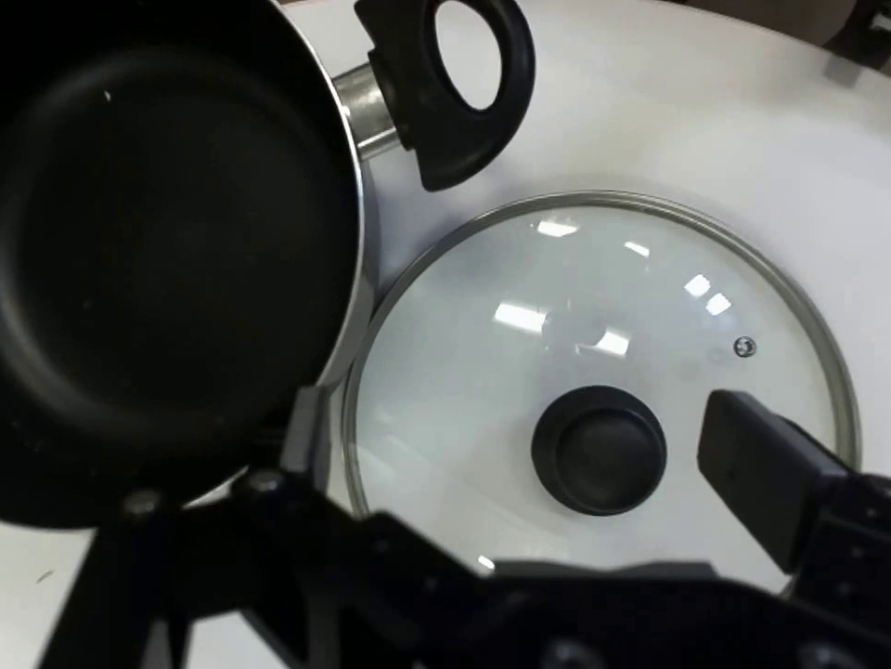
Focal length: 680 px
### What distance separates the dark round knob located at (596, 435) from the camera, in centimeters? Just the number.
30.6

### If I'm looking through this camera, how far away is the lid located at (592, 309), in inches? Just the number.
14.0

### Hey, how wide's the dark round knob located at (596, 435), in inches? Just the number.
2.3

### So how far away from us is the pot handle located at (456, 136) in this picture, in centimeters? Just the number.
25.0

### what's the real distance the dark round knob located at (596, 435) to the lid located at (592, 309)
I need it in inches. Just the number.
3.1

